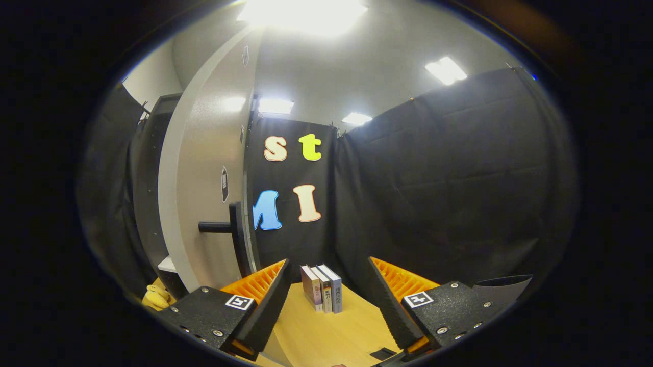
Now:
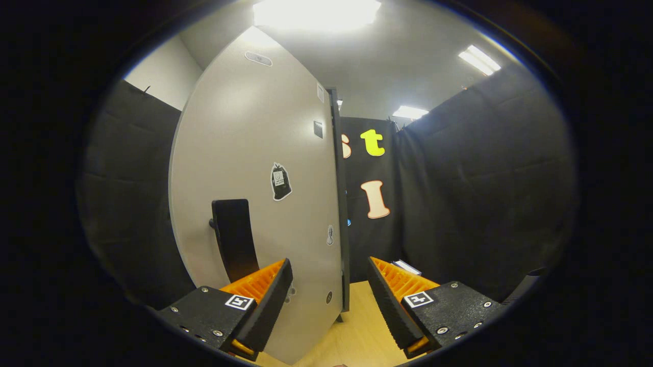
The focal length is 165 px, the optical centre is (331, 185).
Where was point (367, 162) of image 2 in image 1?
[301, 166]
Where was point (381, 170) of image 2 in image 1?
[315, 175]
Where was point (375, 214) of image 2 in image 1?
[306, 218]
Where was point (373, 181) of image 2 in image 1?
[306, 185]
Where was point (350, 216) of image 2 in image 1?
[280, 219]
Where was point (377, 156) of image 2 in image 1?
[313, 161]
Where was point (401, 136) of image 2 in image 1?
[340, 142]
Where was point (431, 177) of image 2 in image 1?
[364, 184]
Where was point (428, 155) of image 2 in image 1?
[363, 163]
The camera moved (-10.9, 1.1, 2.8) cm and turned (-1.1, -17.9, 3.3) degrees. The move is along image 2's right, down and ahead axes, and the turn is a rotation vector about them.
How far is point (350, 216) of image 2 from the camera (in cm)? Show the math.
Same point in image 1: (280, 219)
Lens distortion: too large to triangulate
Estimated depth ≈ 109.5 cm
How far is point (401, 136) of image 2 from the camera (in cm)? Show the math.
Same point in image 1: (340, 142)
Lens distortion: too large to triangulate
Estimated depth ≈ 111.5 cm
